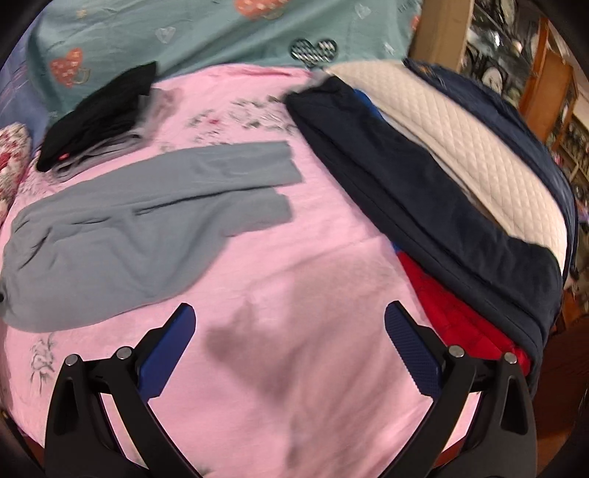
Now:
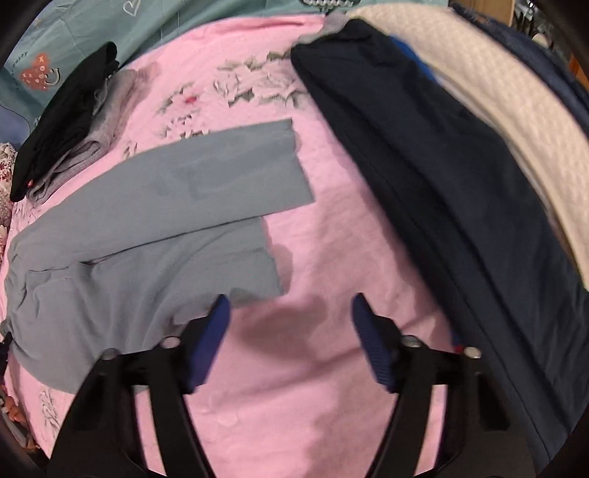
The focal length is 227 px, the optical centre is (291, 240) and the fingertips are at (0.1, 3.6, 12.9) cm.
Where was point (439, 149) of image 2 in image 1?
[379, 158]
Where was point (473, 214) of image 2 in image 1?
[402, 191]
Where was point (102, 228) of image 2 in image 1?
[146, 193]
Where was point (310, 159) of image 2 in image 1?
[300, 162]
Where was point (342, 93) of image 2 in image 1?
[320, 127]
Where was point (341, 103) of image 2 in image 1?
[319, 134]
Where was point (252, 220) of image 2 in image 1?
[269, 187]
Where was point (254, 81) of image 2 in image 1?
[260, 115]
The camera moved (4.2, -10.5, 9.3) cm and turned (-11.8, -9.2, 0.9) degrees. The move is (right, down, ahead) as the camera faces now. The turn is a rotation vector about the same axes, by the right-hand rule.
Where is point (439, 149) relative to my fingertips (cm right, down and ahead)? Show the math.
Same point in image 1: (379, 158)
Lens distortion: large, but it has little effect on this depth
With the camera's turn undone = (379, 158) rotated by (11.8, 9.2, -0.9) degrees = (435, 88)
Disparity in y = 88 - 149 = -61 px
Pixels from centre = 88 - 240 = -152 px
Depth = (focal length × move down - pixels from centre × move ahead) / disparity = (227 × (-10.5) - (-152) × 9.3) / (-61) = (-2383.5 - (-1413.6)) / (-61) = -969.9 / (-61) = 15.9 cm
Right of the camera ≈ 13.2 cm
Down from the camera ≈ -8.1 cm
From the fingertips = (right, down, depth) - fingertips = (13.2, -8.1, 15.9) - (0.1, 3.6, 12.9) = (13.1, -11.7, 3.0) cm
Between the fingers? no
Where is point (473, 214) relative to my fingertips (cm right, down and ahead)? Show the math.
Same point in image 1: (402, 191)
Lens distortion: too large to triangulate
Depth by eye ≈ 13.5 cm
Right of the camera ≈ 14.3 cm
Down from the camera ≈ -2.0 cm
From the fingertips = (right, down, depth) - fingertips = (14.3, -2.0, 13.5) - (0.1, 3.6, 12.9) = (14.2, -5.6, 0.6) cm
Between the fingers? no
